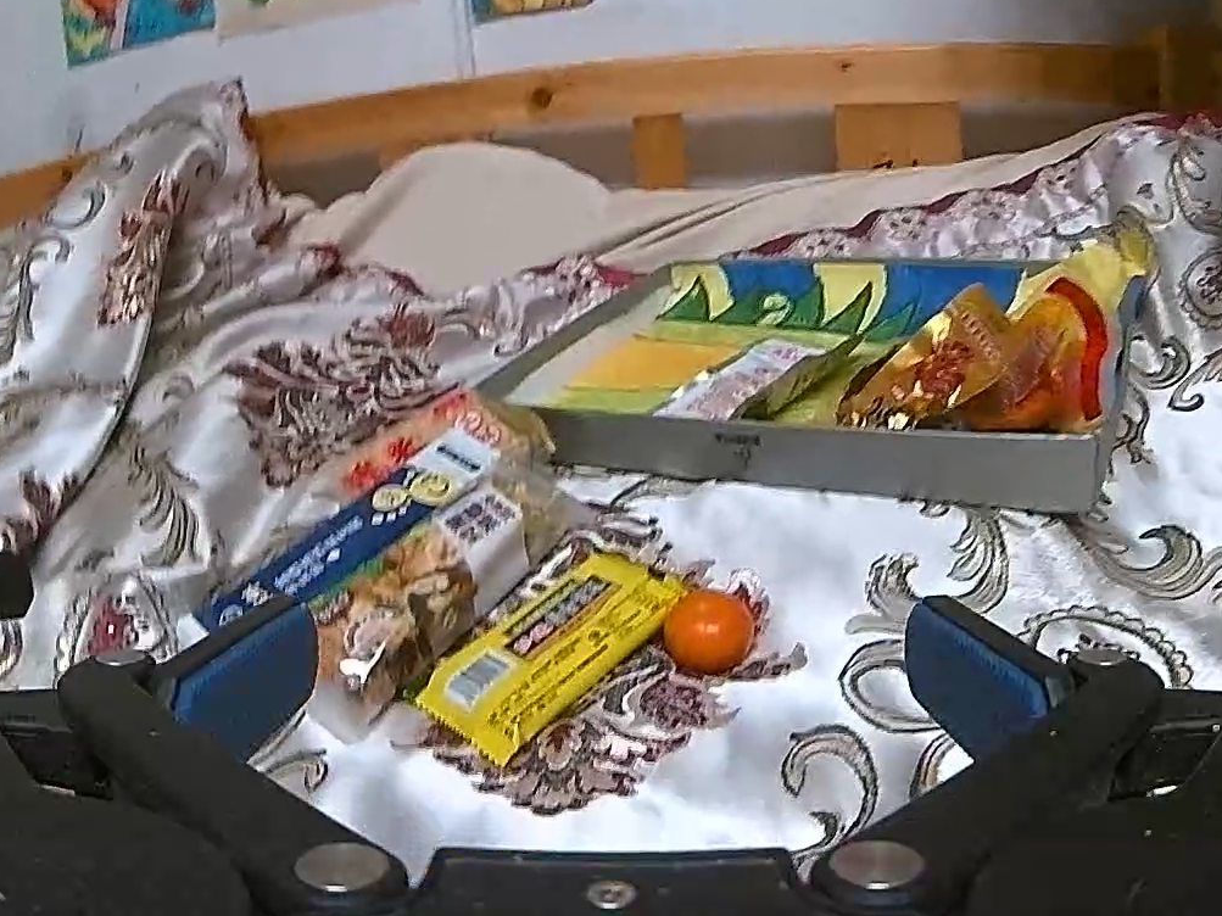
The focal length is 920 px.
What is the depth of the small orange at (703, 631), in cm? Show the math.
Physical size ≈ 3.4 cm
Edge pixels: (665, 620), (750, 645)
Size in pixels = √((750 − 665)² + (645 − 620)²) = 89 px
Distance = focal length × physical size ÷ size in pixels = 920 × 3.4 ÷ 89 = 35.1 cm
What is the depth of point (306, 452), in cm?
53.7
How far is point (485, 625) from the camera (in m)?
0.36
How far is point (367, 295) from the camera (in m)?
0.70
